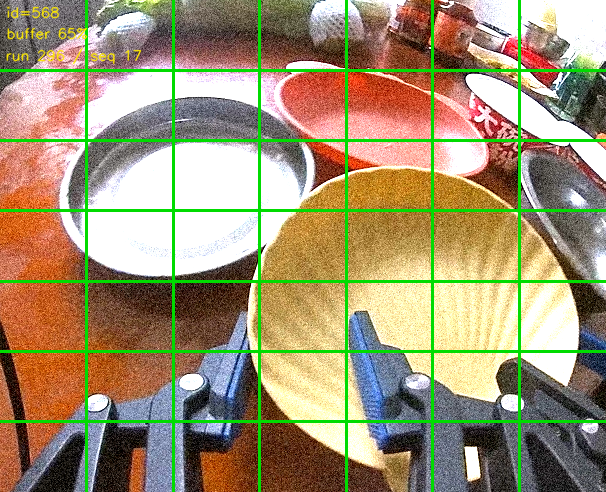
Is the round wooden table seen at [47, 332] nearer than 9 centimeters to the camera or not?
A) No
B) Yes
A
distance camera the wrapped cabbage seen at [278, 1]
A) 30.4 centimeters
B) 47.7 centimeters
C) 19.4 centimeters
A
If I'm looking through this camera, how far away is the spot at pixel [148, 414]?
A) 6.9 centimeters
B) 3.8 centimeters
A
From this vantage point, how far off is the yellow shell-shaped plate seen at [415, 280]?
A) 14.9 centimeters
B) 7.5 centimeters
A
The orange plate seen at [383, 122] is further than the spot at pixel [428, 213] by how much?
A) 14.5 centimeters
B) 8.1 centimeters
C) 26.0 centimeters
B
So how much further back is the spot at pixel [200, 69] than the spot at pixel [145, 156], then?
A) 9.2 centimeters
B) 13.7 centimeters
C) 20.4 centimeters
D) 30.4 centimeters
A
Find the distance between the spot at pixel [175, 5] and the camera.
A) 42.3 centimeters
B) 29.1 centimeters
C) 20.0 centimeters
B
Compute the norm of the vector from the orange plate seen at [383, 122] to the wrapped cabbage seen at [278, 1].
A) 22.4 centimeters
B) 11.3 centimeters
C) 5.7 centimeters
A
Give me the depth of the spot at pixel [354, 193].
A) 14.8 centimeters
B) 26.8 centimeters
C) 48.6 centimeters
A
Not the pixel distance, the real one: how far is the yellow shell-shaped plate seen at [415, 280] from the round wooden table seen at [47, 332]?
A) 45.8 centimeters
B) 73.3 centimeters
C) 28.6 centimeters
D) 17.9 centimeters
D
